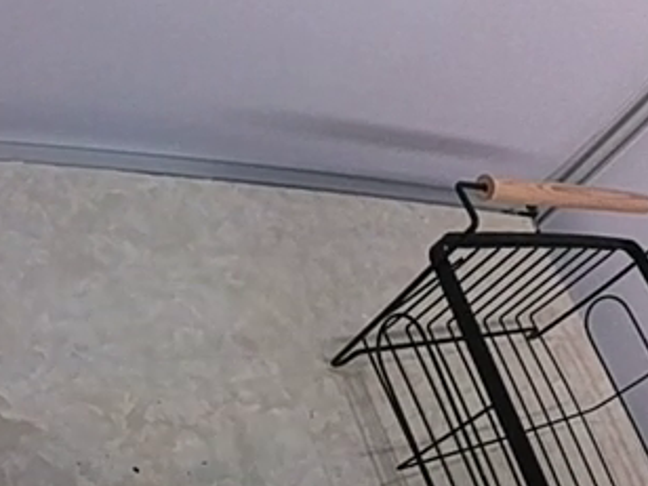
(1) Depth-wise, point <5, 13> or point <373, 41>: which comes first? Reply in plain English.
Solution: Looking at point <5, 13> and point <373, 41>, what sits nearer the lens is point <5, 13>.
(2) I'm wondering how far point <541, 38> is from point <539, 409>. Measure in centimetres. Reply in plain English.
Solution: The estimated distance from point <541, 38> to point <539, 409> is 36.0 cm.
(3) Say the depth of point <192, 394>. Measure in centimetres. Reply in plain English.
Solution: Point <192, 394> has a depth from the camera of 50.1 cm.
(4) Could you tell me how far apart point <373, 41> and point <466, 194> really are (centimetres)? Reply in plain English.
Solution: Straight-line distance, point <373, 41> to point <466, 194>: 20.9 cm.
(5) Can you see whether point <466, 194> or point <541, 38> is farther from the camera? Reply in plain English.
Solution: Out of point <466, 194> and point <541, 38>, the one further from the camera is point <541, 38>.
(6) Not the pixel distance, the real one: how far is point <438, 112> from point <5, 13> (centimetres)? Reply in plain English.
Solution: Taking depth into account, point <438, 112> and point <5, 13> are 43.1 cm apart.
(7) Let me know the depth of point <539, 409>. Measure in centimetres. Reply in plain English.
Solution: The distance from the camera to point <539, 409> is 69.8 cm.
